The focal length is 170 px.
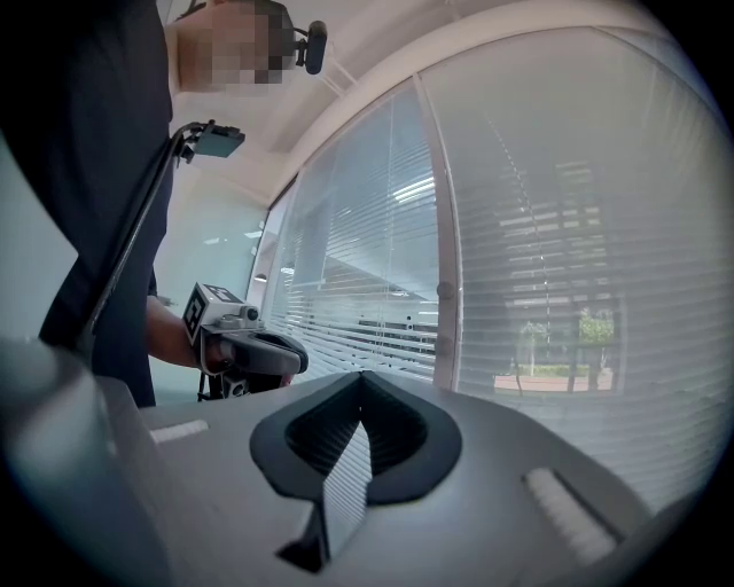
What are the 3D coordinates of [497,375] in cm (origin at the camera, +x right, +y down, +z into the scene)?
(20.9, 14.0, 21.2)

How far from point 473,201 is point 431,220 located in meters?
0.101

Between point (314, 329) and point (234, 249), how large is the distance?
1.547 m

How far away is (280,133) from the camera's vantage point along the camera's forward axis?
5.617ft

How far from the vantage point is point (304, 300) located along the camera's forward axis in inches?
28.37

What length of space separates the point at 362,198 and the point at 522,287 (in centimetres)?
55.3

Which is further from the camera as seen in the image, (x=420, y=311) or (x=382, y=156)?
(x=382, y=156)

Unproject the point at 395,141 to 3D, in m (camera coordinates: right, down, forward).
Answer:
(0.124, -0.543, 0.539)

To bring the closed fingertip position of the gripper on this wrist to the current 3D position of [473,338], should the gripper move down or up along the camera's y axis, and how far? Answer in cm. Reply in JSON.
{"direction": "down", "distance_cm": 3.5}

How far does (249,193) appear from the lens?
162.7 centimetres

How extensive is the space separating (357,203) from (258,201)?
5.714ft

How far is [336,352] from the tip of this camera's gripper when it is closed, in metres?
0.442

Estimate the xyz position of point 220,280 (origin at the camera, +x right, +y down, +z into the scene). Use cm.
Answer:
(-138.5, -4.8, 142.5)

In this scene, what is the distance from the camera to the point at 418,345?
336mm

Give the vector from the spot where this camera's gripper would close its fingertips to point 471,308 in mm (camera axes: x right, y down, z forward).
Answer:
(193, -13, 158)

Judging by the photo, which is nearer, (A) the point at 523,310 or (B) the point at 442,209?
(A) the point at 523,310

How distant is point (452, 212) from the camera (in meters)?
0.322

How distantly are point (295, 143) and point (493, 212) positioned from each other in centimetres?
273.5

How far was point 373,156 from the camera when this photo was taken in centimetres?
61.2

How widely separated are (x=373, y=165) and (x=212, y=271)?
1707mm

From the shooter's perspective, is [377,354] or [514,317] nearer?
[514,317]

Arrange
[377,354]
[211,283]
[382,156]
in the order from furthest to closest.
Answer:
[211,283]
[382,156]
[377,354]

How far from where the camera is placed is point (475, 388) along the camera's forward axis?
0.745ft

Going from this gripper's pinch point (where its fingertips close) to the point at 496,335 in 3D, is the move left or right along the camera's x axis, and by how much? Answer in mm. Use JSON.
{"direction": "right", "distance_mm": 219}

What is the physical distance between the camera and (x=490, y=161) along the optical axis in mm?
285

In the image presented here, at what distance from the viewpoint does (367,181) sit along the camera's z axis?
59.9 centimetres

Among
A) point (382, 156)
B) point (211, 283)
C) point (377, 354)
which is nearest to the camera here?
point (377, 354)
